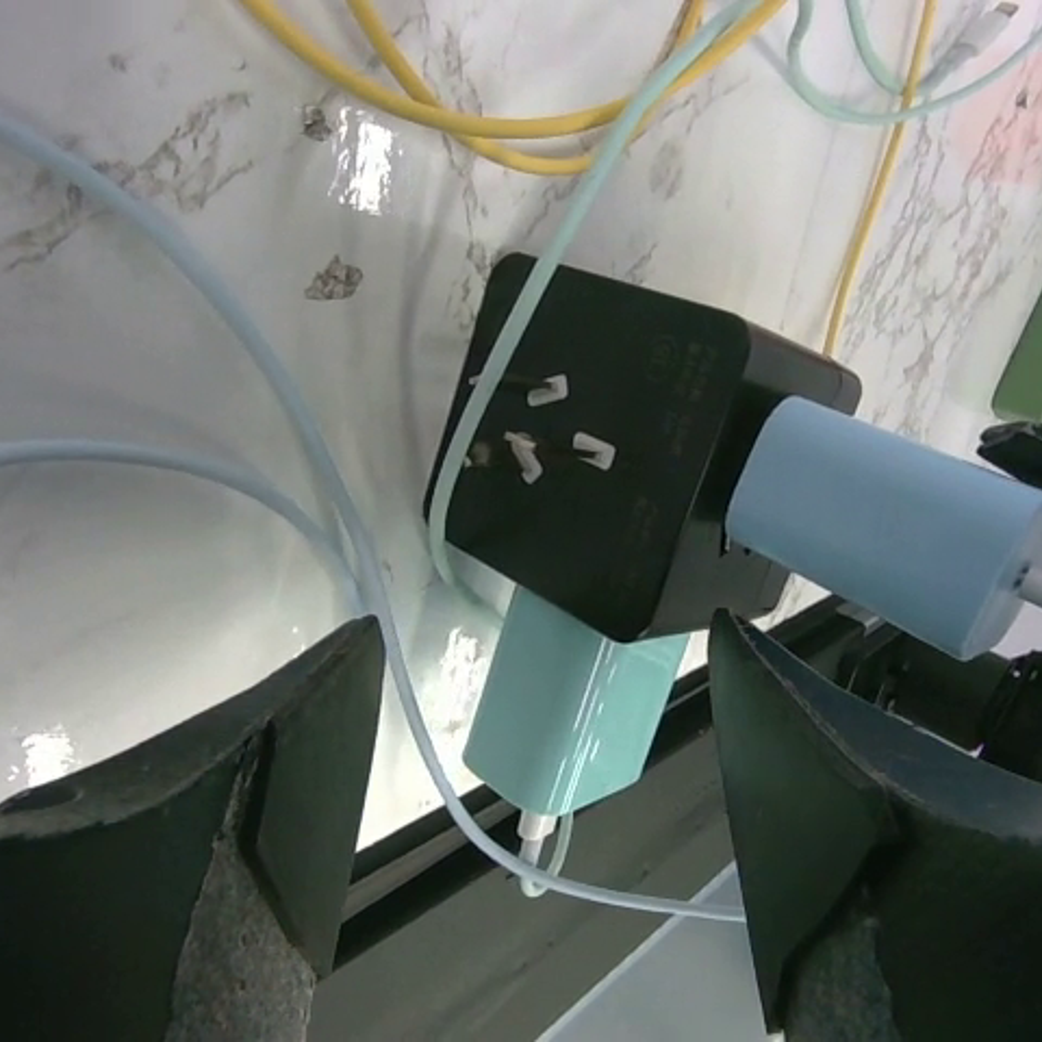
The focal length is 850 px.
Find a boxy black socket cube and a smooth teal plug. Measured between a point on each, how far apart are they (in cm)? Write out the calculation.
Boxy black socket cube: at (676, 380), depth ≈ 14.2 cm
Smooth teal plug: at (574, 700), depth ≈ 16.4 cm
Gap across the image ≈ 6.0 cm
Depth gap = 16.4 - 14.2 = 2.2 cm
Straight-line distance = √(gap across the image² + depth gap²) = √(6.0² + 2.2²) = 6.4 cm
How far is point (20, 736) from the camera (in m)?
0.133
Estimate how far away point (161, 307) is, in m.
0.124
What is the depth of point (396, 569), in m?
0.182
